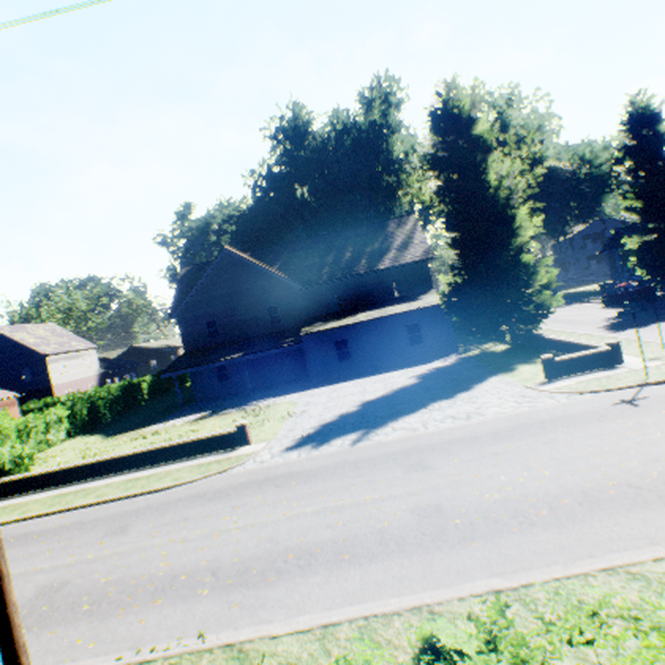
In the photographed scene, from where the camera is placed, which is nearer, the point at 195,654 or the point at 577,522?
the point at 195,654

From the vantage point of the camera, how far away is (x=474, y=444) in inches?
540

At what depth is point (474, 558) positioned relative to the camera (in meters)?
8.18

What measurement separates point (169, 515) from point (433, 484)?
7190mm

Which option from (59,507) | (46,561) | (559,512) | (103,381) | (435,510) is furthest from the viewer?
(103,381)

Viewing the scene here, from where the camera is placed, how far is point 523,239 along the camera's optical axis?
93.2ft

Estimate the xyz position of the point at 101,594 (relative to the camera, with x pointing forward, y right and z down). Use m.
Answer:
(10.14, -4.45, 5.06)

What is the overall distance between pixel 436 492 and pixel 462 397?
30.3 feet

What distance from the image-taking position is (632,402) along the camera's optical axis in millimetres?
14146

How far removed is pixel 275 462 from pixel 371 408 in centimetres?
632

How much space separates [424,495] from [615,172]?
65.3m

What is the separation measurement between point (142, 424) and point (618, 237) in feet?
176

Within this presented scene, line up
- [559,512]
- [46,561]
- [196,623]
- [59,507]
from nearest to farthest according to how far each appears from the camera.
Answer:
[196,623], [559,512], [46,561], [59,507]

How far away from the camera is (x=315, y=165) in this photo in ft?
177

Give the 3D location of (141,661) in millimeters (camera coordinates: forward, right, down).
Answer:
(7453, -2704, 4657)

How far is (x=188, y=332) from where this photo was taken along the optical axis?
4036 cm

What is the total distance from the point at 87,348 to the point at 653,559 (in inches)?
2668

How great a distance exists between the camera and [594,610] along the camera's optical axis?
386 centimetres

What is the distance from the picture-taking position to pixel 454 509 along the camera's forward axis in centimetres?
1010

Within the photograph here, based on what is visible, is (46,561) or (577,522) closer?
(577,522)

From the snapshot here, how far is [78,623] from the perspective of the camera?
9.25 metres

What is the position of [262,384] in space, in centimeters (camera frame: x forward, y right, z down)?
(4015, -541, 404)

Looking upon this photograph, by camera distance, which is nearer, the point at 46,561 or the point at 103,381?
the point at 46,561
